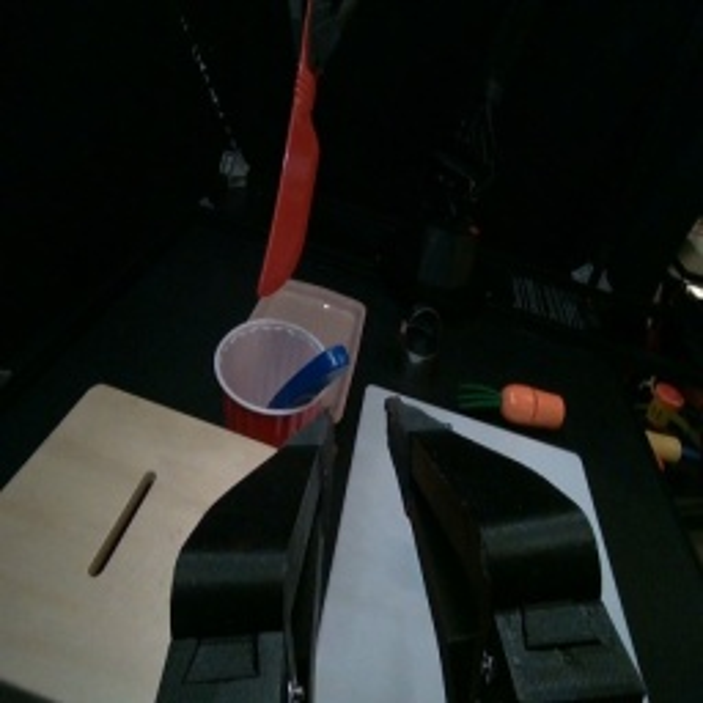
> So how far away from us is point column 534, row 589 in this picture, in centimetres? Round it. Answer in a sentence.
Along the camera's viewing axis, point column 534, row 589 is 7 cm out.
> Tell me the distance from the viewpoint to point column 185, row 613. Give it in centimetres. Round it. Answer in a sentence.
Point column 185, row 613 has a depth from the camera of 7 cm.
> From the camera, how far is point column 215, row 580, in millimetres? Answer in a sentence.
Point column 215, row 580 sits 70 mm from the camera.
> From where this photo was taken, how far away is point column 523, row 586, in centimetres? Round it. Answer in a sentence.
The z-distance from the camera to point column 523, row 586 is 7 cm.
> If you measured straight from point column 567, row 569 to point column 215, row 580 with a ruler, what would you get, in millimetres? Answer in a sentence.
Measured point to point, point column 567, row 569 and point column 215, row 580 are 58 mm apart.
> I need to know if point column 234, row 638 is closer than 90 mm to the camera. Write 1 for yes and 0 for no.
1
